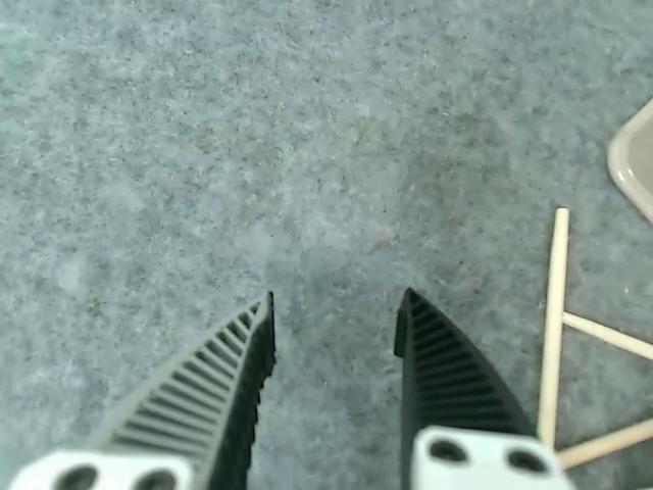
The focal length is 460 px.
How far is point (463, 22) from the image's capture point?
0.580ft

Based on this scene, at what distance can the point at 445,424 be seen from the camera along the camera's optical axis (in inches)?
3.51

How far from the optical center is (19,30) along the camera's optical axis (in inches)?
6.65

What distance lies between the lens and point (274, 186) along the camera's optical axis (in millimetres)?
168

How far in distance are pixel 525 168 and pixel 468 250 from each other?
38 millimetres

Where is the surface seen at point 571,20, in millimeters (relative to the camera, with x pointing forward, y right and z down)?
(181, 99, -86)

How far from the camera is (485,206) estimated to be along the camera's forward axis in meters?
0.173

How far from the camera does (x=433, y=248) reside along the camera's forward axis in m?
0.172

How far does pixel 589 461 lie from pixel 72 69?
238 mm

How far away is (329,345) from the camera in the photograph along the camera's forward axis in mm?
168

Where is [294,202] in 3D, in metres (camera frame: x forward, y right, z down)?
(0.168, -0.008, -0.014)

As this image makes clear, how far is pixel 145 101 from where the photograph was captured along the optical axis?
0.551ft

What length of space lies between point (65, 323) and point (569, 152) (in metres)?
0.193

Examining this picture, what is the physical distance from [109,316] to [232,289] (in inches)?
1.67

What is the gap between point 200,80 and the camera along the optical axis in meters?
0.170

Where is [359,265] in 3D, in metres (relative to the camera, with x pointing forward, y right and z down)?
(0.169, 0.016, 0.009)

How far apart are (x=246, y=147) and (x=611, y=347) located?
15.5 cm

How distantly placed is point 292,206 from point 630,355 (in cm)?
13.9
